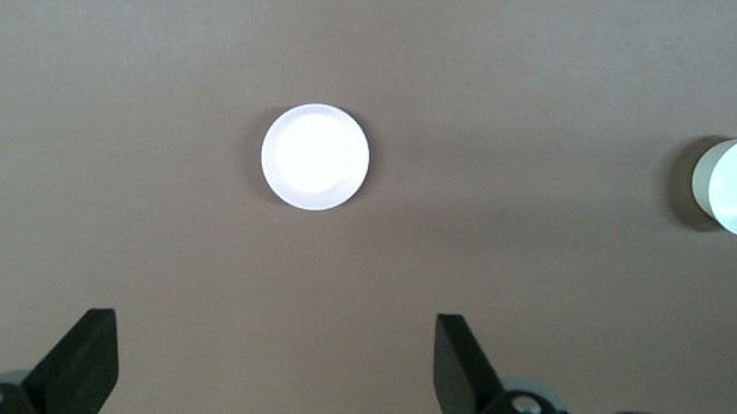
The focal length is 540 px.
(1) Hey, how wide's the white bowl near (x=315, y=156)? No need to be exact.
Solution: 12 cm.
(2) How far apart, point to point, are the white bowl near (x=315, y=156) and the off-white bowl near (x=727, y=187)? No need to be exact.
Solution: 47 cm.
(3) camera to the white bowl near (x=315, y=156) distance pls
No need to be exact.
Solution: 65 cm.
